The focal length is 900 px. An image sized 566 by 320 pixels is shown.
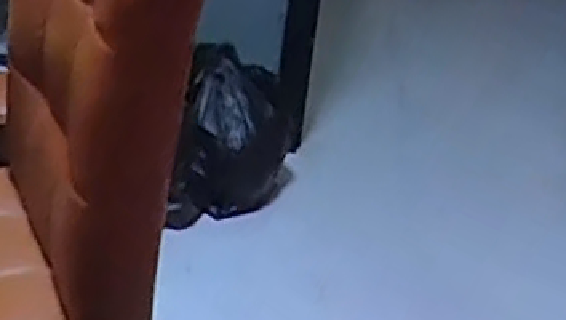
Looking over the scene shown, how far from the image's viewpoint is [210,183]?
1846 millimetres

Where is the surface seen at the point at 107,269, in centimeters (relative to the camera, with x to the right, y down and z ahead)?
(-15.4, 9.6, 78.3)

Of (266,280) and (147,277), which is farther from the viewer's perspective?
(266,280)

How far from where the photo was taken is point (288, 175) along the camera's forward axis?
1992 millimetres

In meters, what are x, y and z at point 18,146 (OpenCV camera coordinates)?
(-0.305, -0.016, 1.022)

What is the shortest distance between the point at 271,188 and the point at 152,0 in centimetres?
125.4

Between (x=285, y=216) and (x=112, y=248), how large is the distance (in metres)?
1.29

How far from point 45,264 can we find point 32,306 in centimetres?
7.5

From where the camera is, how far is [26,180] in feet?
3.33

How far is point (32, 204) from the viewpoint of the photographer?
993 millimetres

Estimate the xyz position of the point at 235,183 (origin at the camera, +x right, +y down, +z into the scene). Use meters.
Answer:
(-0.098, 0.048, 1.872)

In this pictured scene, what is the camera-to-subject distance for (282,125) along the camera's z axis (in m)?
1.95

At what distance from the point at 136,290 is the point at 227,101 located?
109.6 centimetres

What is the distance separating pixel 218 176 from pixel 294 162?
10.38 inches

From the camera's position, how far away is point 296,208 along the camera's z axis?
2.05 meters

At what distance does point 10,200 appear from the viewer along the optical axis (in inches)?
40.47

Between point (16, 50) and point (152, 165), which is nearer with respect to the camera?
point (152, 165)

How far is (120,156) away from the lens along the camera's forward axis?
734 mm

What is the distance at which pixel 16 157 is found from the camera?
1.03 m

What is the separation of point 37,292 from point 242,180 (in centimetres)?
101.9

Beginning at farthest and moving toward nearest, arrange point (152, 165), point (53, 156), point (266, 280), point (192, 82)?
point (266, 280) > point (192, 82) > point (53, 156) > point (152, 165)

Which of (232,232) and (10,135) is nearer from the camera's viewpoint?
(10,135)

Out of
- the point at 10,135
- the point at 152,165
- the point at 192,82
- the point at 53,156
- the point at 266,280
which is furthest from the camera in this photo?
the point at 266,280
